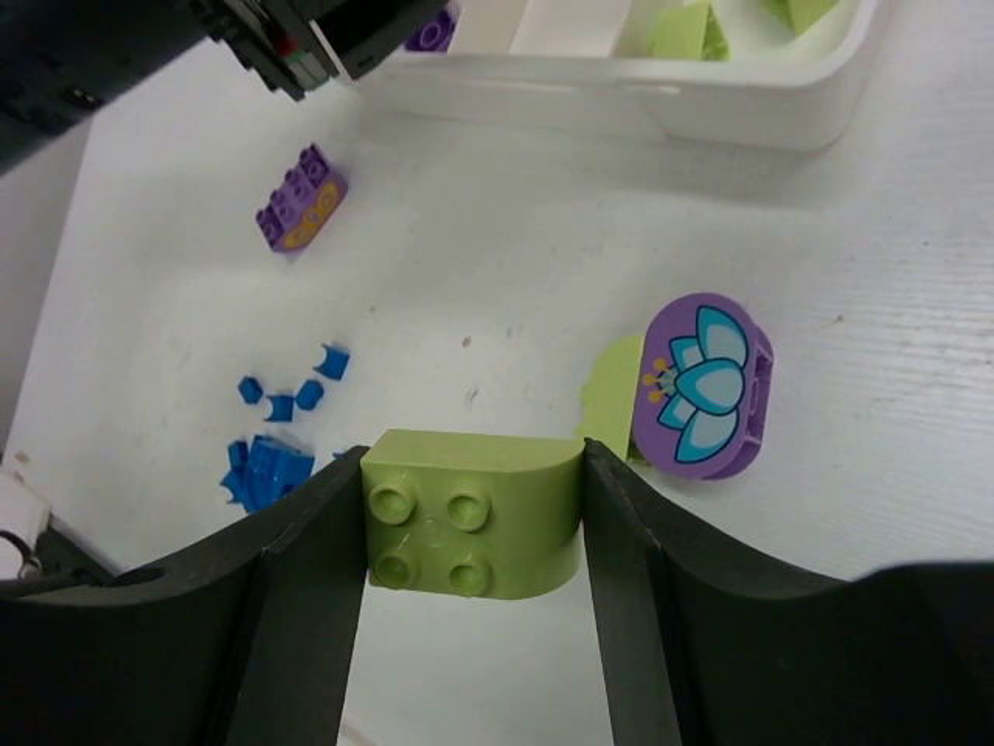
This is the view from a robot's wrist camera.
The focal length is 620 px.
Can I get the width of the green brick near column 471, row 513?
0.045 metres
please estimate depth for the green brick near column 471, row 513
0.124 metres
